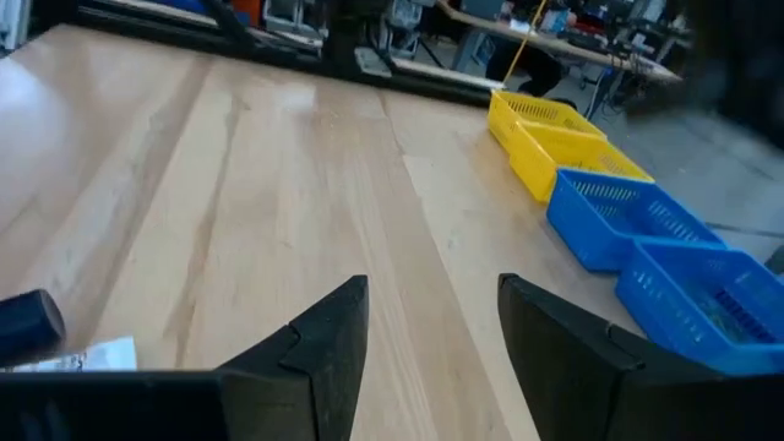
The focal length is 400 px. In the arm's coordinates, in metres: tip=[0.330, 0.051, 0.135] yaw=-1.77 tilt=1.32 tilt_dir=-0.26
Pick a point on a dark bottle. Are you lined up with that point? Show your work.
Dark bottle: at (25, 321)
Spot straight below the gripper: below the picture
Gap right in the picture ≈ -0.166 m
Gap up in the picture ≈ 0.044 m
Picture right, in the arm's axes = (cos(yaw), sin(yaw)) = (cos(-1.77), sin(-1.77)) = (-0.198, -0.980)
Picture up, in the arm's axes = (-sin(yaw), cos(yaw)) = (0.980, -0.198)
Move = gap right × picture right + gap up × picture up = -0.166 × (-0.198, -0.980) + 0.044 × (0.980, -0.198) = (0.076, 0.154) m
Goal = tip + move = (0.330, 0.051) + (0.076, 0.154) = (0.406, 0.205) m
Length of the move = √(0.076² + 0.154²) = 0.172 m
Lined up (within 0.02 m)? 0.172 ≥ 0.02, so no
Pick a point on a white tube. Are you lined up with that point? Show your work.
White tube: at (90, 355)
Spot straight below the gripper: below the picture
Gap right in the picture ≈ -0.139 m
Gap up in the picture ≈ 0.040 m
Picture right, in the arm's axes = (cos(yaw), sin(yaw)) = (cos(-1.77), sin(-1.77)) = (-0.198, -0.980)
Picture up, in the arm's axes = (-sin(yaw), cos(yaw)) = (0.980, -0.198)
Move = gap right × picture right + gap up × picture up = -0.139 × (-0.198, -0.980) + 0.040 × (0.980, -0.198) = (0.067, 0.128) m
Goal = tip + move = (0.330, 0.051) + (0.067, 0.128) = (0.397, 0.179) m
Length of the move = √(0.067² + 0.128²) = 0.144 m
Lined up (within 0.02 m)? 0.144 ≥ 0.02, so no
